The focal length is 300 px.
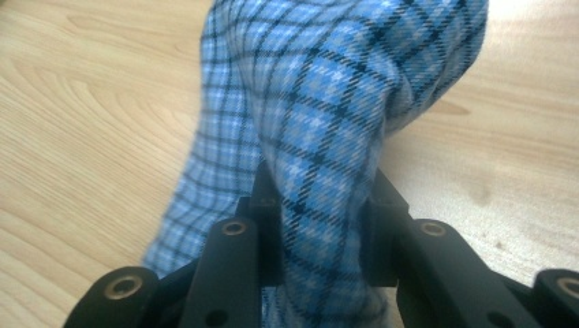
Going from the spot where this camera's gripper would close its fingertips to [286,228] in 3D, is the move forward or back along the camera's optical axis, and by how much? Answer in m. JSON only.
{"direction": "back", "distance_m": 0.039}

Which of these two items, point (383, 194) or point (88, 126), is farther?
point (88, 126)

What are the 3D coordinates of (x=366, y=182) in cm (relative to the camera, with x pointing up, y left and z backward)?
(-0.5, -2.0, -7.5)

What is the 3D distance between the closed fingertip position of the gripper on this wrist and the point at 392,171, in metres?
0.06

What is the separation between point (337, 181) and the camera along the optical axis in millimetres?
72

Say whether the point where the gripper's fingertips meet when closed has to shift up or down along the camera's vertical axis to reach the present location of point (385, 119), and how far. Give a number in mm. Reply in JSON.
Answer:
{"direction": "up", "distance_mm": 18}

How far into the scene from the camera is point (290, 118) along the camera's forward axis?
0.07m

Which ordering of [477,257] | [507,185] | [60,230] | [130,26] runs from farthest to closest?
[130,26] → [60,230] → [507,185] → [477,257]

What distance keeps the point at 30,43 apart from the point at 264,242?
1.036 ft

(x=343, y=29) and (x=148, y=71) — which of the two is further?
(x=148, y=71)

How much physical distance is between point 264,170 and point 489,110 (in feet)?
0.44

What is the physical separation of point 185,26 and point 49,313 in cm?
20.8

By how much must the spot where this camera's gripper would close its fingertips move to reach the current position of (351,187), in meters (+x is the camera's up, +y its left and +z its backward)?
(0.001, -0.006, 0.040)

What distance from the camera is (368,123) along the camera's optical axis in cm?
7.1

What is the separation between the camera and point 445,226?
0.07m

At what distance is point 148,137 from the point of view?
197mm

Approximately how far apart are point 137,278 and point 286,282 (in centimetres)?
3.4

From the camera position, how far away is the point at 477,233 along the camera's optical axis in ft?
0.45

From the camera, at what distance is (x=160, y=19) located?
0.24m

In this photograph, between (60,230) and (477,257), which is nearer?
(477,257)

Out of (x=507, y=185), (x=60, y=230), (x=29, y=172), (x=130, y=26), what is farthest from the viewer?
(x=130, y=26)

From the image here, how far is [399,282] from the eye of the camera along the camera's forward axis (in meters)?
0.07

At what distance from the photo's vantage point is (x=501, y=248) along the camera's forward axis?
5.26 inches

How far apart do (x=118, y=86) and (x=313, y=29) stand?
19.7 cm

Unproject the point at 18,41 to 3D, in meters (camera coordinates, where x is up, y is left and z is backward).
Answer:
(0.109, 0.243, -0.265)

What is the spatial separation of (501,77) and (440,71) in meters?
0.12

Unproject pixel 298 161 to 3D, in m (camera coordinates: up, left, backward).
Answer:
(0.000, -0.002, -0.074)
